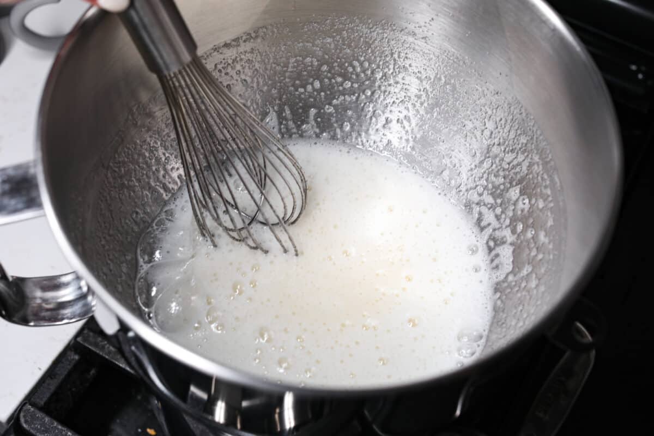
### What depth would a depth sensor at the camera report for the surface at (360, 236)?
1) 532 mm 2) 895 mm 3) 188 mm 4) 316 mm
1

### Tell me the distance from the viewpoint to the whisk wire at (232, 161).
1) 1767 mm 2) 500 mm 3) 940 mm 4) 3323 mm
2

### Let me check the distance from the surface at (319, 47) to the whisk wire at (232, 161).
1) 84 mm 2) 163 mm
1

